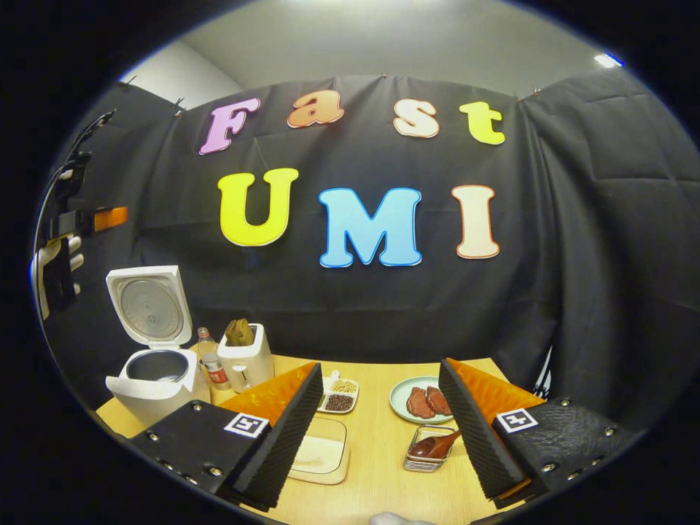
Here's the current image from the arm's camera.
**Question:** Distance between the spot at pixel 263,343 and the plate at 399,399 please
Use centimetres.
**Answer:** 40.5 cm

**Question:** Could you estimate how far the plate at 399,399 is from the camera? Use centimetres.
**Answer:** 48.7 cm

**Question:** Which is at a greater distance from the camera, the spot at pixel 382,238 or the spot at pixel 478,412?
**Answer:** The spot at pixel 382,238

